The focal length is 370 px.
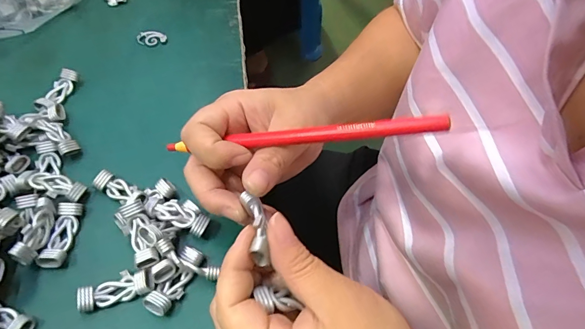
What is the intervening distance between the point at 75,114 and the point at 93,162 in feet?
0.158

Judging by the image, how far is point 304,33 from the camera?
1.317 meters

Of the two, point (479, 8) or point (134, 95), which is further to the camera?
point (134, 95)

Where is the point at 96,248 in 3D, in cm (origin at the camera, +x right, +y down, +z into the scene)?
(-13.2, 5.7, 25.0)

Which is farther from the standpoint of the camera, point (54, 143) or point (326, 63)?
point (326, 63)

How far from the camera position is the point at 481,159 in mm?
216

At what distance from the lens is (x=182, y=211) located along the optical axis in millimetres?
258

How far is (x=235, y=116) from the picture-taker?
227 millimetres

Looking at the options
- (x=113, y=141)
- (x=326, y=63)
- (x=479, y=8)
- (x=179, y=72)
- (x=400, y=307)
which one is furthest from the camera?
(x=326, y=63)

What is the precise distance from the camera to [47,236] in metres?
0.246

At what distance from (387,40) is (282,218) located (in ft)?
0.704

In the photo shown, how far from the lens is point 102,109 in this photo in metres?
0.316

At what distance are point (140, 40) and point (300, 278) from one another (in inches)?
11.88

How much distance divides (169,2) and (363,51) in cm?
22.0

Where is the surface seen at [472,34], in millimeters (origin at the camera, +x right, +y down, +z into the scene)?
(107, -77, 220)

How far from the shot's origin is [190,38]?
0.373 m

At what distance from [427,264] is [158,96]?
0.264 metres

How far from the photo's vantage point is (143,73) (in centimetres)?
34.8

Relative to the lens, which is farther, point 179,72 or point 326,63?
point 326,63

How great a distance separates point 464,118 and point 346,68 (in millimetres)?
111

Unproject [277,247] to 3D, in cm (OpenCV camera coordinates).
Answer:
(-0.7, 4.1, 18.4)

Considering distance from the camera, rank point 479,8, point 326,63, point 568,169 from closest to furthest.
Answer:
point 568,169
point 479,8
point 326,63

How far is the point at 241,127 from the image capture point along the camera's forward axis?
231mm
